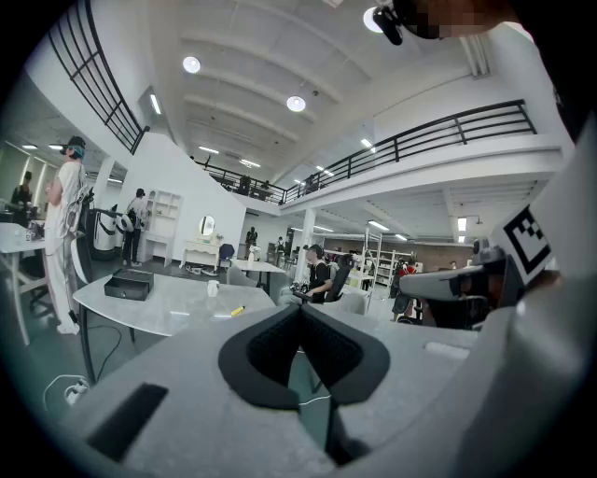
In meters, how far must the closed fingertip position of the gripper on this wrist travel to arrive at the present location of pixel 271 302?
0.967

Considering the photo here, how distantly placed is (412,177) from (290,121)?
578.5 centimetres

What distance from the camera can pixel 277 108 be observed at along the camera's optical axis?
461.0cm

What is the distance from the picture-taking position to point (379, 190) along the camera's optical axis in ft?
7.924

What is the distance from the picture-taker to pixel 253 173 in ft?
29.809

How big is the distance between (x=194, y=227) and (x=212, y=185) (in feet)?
4.408

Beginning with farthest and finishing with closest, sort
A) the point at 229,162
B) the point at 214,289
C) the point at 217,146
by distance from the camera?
the point at 229,162 > the point at 217,146 > the point at 214,289

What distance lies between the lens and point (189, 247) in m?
3.140

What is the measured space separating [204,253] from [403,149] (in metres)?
5.481

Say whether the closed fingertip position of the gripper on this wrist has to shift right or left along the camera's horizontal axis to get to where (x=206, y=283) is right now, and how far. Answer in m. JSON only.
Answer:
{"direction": "left", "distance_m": 0.761}

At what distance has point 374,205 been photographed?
3675 millimetres

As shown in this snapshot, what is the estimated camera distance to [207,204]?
364.7cm

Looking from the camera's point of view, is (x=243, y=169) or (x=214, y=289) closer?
(x=214, y=289)

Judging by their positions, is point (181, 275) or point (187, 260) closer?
point (181, 275)

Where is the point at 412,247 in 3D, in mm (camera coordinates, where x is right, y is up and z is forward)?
(5697, -662, 5972)

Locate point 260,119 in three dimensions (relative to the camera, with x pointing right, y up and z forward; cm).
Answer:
(-173.2, 515.8, 511.1)

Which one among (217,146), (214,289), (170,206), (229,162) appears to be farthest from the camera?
(229,162)

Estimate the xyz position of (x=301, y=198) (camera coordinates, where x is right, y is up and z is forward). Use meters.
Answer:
(0.073, 1.271, 4.813)

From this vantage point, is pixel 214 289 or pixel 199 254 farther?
pixel 199 254

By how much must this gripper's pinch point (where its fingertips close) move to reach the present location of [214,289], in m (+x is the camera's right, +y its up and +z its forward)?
(-0.557, -0.301, 0.680)

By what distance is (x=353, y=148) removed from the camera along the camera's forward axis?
5.562m

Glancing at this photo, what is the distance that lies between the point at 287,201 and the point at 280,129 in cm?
347.9

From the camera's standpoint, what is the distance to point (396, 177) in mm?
2095

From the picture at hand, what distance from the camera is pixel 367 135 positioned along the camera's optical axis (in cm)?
470.1

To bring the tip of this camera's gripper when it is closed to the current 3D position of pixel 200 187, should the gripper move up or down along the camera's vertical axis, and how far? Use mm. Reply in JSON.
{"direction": "up", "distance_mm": 1440}

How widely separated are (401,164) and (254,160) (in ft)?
27.584

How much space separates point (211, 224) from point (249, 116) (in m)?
4.989
